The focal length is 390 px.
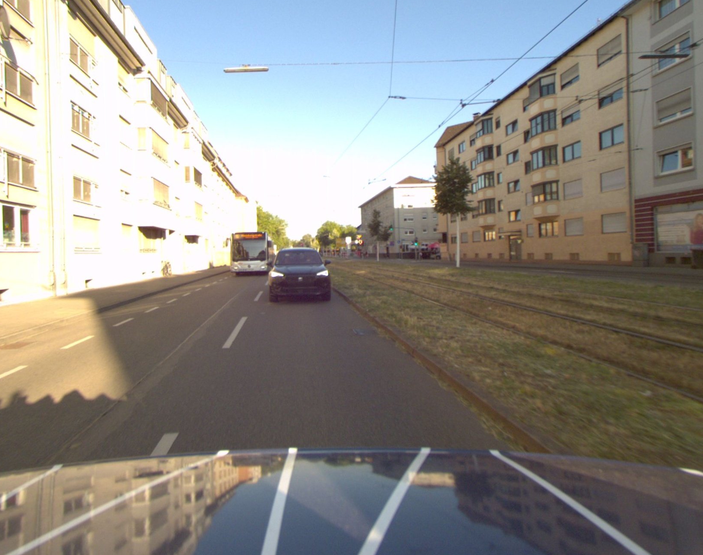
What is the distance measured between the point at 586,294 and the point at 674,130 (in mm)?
17018

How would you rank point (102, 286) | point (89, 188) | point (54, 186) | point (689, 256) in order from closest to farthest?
point (54, 186), point (89, 188), point (102, 286), point (689, 256)

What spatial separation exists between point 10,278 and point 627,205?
3175cm

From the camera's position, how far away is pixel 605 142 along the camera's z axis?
1126 inches

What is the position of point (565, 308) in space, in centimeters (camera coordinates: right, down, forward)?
(486, 70, 1021)

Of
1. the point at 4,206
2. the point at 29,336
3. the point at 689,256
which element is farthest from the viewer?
the point at 689,256

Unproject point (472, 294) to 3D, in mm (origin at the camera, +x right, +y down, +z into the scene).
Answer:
(3580, 489, 13068)

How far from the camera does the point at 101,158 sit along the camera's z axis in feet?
51.4

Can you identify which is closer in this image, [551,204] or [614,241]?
[614,241]

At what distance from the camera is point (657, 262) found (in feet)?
82.5

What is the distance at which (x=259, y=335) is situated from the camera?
25.2 ft

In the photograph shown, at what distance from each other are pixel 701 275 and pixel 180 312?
73.3 feet

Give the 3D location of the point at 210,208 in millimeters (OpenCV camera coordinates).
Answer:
(-15071, -7243, 38931)

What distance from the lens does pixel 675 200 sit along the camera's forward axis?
77.7ft

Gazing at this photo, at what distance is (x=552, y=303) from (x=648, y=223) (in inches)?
729

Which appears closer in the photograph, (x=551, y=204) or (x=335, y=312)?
(x=335, y=312)

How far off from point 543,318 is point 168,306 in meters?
10.3

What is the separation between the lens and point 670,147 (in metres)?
23.8

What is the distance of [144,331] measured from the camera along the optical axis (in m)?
8.05

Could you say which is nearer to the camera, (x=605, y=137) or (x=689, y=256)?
(x=689, y=256)

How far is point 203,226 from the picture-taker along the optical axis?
104 ft

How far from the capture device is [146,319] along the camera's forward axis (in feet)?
31.6

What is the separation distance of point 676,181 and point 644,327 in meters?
20.5
